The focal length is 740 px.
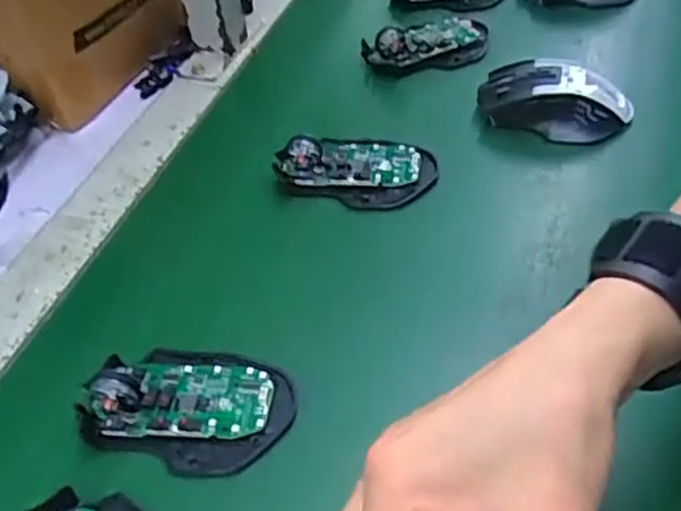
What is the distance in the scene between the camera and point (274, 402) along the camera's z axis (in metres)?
0.412

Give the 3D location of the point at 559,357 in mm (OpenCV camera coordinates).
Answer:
(71, 33, 236)

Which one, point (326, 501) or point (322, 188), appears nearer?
point (326, 501)

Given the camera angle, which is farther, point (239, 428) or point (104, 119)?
point (104, 119)

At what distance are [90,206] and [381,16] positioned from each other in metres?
0.327

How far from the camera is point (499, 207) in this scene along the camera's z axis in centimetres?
51.5

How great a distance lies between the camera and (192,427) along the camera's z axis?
1.328ft

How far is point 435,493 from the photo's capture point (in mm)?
230

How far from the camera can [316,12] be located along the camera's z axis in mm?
707

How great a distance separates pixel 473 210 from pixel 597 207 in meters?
0.088

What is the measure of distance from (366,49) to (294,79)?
0.069 metres

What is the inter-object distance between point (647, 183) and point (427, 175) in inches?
6.37

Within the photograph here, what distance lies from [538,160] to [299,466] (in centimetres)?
29.0

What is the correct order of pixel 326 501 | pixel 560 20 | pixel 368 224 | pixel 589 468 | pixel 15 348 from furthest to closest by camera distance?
pixel 560 20, pixel 368 224, pixel 15 348, pixel 326 501, pixel 589 468

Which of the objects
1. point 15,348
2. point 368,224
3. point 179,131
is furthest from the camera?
point 179,131

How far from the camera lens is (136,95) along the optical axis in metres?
0.649

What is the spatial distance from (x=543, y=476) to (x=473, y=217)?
306mm

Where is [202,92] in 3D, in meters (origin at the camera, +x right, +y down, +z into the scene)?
(-0.117, -0.139, 0.640)

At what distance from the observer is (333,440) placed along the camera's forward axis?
1.339 ft

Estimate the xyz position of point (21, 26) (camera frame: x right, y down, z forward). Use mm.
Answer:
(-234, -168, 559)

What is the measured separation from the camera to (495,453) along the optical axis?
225 mm

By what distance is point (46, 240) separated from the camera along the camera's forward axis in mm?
530

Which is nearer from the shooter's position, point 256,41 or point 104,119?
point 104,119
